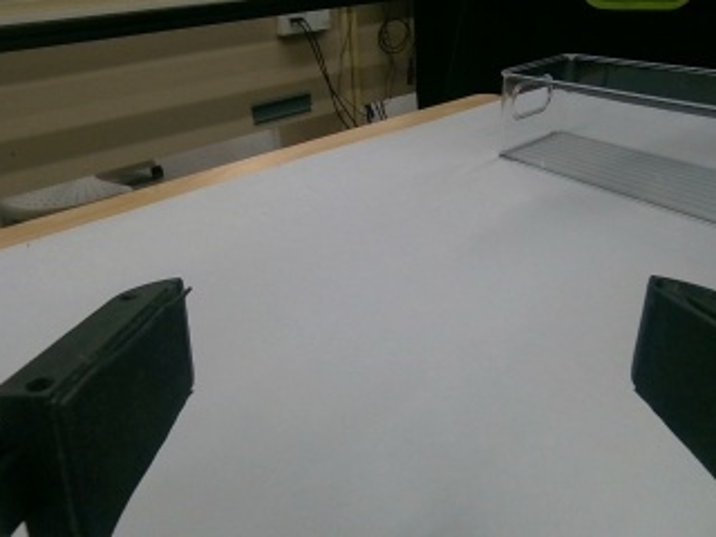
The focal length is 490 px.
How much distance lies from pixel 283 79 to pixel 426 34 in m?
0.454

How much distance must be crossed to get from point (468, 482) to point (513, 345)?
7.8cm

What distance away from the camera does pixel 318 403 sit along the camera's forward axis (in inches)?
8.23

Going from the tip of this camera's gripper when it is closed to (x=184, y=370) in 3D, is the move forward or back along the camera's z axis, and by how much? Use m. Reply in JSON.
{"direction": "back", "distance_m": 0.023}

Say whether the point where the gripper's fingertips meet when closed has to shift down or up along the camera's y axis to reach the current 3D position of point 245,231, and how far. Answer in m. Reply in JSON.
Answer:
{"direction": "up", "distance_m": 0.034}

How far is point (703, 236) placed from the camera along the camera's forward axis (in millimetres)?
305

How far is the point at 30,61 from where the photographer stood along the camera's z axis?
1.118 metres

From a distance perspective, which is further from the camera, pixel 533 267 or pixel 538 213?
pixel 538 213

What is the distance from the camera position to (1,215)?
1625 mm

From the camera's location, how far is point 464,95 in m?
1.416

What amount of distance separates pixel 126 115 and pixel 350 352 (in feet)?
4.266

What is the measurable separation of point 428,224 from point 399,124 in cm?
30.0

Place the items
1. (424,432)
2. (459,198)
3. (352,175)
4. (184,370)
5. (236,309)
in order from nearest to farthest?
(184,370) → (424,432) → (236,309) → (459,198) → (352,175)

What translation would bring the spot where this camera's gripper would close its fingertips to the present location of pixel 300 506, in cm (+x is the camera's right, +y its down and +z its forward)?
(-3.0, 7.6, 5.6)

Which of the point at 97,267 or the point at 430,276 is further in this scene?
the point at 97,267

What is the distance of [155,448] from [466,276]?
0.745 feet

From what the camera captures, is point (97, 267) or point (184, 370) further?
point (97, 267)

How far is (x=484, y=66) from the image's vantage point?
1315mm

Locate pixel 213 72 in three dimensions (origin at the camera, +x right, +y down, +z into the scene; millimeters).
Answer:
(-409, -555, 1373)

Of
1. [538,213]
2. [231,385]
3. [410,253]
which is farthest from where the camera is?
[538,213]

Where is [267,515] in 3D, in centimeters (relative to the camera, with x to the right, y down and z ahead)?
(-3.1, 8.6, 16.8)

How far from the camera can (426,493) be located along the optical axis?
0.171 meters

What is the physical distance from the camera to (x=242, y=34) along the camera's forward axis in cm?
137.0

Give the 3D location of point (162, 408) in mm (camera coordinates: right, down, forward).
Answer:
(-33, 24, 82)

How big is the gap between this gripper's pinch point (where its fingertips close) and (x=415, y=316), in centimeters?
14.4

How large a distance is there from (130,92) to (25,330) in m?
1.197

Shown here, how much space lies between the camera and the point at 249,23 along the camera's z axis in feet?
4.488
